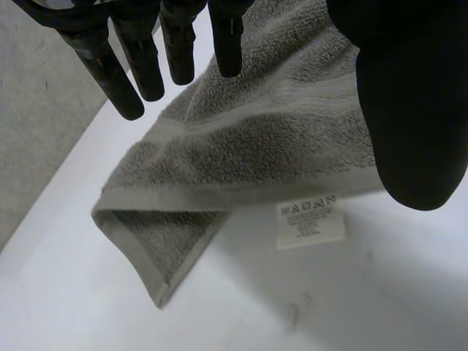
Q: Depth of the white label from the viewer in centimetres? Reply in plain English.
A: It's about 18.0 cm away.
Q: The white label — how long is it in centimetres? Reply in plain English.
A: My estimate is 4.3 cm.
